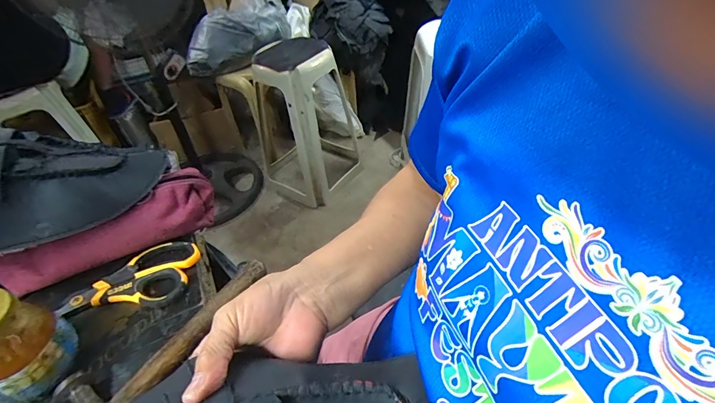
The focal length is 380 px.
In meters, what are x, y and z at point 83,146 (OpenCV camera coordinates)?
(-0.313, -0.062, 0.428)

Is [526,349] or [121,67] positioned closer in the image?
[526,349]

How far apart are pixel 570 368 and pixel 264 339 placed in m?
0.200

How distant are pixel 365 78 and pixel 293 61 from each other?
57.6cm

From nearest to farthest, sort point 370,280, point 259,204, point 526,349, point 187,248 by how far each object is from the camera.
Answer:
point 526,349
point 370,280
point 187,248
point 259,204

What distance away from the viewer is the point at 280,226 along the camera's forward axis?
1.465 meters

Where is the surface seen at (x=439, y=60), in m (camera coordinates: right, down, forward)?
(0.050, -0.087, 0.230)

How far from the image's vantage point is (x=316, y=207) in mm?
1515

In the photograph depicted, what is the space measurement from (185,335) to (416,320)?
213mm

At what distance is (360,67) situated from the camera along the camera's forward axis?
1.714 m

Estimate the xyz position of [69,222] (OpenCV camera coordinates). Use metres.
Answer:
(-0.293, 0.022, 0.381)

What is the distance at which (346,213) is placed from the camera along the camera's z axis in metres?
1.514

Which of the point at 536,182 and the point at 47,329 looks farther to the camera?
the point at 47,329

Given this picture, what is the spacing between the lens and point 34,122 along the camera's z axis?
56.78 inches

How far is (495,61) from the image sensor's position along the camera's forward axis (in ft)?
0.635

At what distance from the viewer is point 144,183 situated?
1.395 feet

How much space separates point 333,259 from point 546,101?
0.656ft

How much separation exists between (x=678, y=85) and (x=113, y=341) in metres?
0.457

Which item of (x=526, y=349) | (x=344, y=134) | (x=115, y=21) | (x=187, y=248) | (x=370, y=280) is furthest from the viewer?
(x=344, y=134)

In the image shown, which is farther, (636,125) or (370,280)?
(370,280)

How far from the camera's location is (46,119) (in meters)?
1.475

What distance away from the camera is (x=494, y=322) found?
0.632ft

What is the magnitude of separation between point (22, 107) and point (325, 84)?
108.9cm
